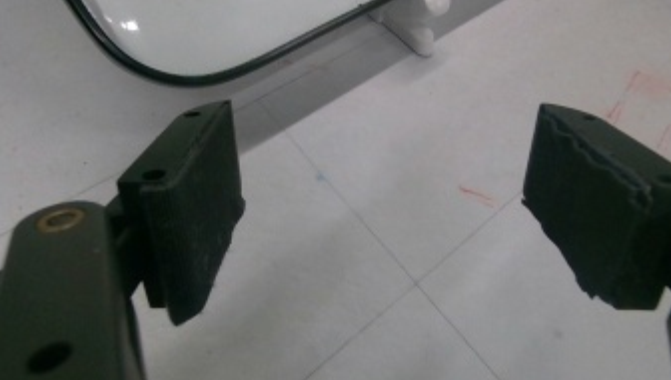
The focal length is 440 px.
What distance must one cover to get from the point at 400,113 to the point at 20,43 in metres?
0.157

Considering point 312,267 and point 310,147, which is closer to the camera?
point 312,267

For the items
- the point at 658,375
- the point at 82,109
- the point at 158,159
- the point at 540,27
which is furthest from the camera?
the point at 540,27

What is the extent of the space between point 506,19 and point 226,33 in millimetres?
141

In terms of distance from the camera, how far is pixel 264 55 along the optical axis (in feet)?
0.467

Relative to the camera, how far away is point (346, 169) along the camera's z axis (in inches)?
6.33

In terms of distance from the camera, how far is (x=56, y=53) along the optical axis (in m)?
0.179

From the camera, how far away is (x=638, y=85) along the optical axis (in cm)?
19.1

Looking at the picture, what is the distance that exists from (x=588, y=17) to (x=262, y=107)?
0.171 metres

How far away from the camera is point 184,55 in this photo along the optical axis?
0.132m

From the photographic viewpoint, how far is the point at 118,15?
123mm

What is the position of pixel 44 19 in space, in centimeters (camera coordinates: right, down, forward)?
(-12.4, -7.3, 18.7)

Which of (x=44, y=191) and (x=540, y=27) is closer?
(x=44, y=191)

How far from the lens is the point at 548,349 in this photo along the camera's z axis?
0.441 ft

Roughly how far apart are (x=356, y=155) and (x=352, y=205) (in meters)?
0.021

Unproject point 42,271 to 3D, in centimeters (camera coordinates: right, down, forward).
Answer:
(-4.3, 1.2, 6.6)

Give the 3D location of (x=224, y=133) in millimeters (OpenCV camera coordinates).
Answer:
(-26, -13, 102)

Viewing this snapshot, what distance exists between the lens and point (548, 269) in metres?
0.147

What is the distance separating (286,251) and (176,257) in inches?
2.59

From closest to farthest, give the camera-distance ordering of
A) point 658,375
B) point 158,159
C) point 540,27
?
point 158,159 < point 658,375 < point 540,27

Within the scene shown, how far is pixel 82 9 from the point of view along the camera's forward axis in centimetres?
12.0

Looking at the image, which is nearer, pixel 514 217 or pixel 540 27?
pixel 514 217

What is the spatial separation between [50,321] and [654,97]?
0.760 ft
